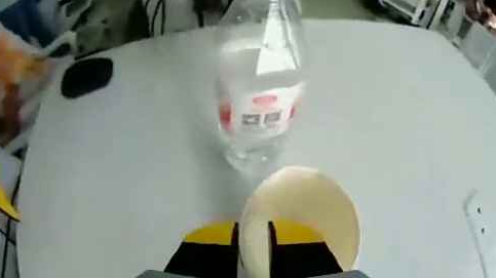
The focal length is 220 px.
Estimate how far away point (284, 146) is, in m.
0.218
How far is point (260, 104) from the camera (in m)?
0.120
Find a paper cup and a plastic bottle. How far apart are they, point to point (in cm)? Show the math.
Paper cup: pixel (296, 194), depth ≈ 12.3 cm
Plastic bottle: pixel (260, 32), depth ≈ 9.5 cm
Difference in the image plane ≈ 8.8 cm
Depth difference = 12.3 - 9.5 = 2.8 cm
Distance = √(difference in the image plane² + depth difference²) = √(8.8² + 2.8²) = 9.2 cm
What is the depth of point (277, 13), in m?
0.091
